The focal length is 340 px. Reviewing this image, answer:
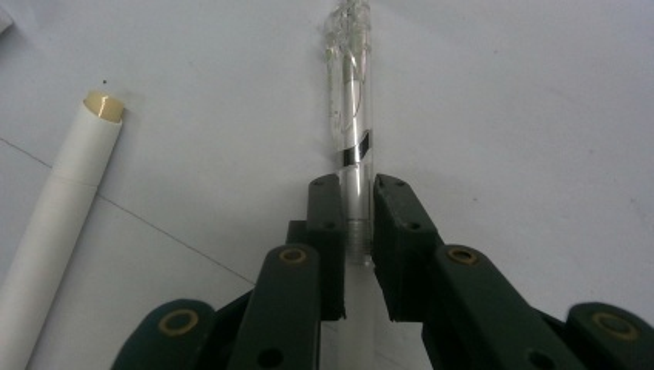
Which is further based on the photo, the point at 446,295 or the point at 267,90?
the point at 267,90

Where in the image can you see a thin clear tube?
(353, 131)

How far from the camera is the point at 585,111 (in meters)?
0.120

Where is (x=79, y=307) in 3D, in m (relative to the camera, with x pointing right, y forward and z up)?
(-0.078, 0.106, -0.039)

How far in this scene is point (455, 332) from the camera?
0.061 meters

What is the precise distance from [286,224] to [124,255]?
0.053 meters

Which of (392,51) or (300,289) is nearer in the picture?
(300,289)

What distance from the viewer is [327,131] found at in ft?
0.377

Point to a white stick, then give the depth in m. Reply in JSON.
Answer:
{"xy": [53, 224], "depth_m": 0.098}

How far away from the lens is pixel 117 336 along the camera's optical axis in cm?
10.5

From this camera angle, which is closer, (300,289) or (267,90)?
(300,289)

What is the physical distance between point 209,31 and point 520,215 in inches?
4.95

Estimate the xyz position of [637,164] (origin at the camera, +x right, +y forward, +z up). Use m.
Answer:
(0.111, 0.119, 0.007)

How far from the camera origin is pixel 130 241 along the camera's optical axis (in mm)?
109

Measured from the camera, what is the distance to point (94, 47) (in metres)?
0.115

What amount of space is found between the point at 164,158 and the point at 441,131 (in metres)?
0.095

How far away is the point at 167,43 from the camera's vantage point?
0.116 meters

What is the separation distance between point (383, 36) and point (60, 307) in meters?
0.140

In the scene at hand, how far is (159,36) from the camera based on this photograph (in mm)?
116
